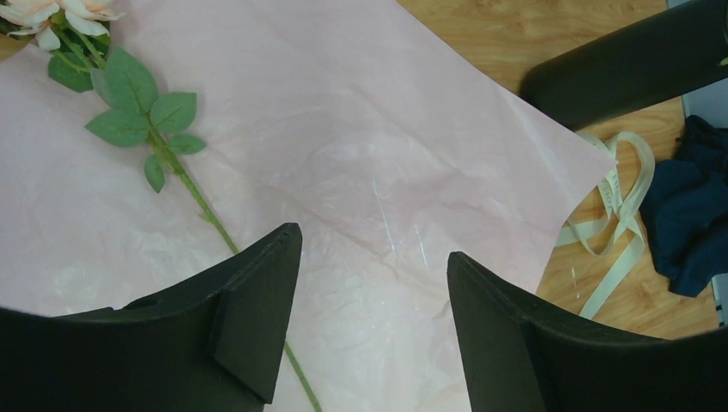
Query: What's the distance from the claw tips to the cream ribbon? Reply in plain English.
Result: Around 44.8 centimeters, I'd say.
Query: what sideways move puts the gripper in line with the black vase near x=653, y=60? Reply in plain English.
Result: It's 25.8 centimeters to the right.
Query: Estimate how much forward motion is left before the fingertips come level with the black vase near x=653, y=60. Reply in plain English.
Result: Around 24.6 centimeters forward.
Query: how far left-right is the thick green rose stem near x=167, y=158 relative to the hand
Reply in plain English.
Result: Just about 17.9 centimeters to the left.
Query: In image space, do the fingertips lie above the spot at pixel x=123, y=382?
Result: Yes.
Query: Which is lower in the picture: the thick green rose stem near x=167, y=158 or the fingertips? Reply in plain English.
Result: The fingertips are lower in the picture.
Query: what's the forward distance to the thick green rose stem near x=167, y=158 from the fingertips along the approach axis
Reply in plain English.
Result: Looks like 15.5 centimeters.
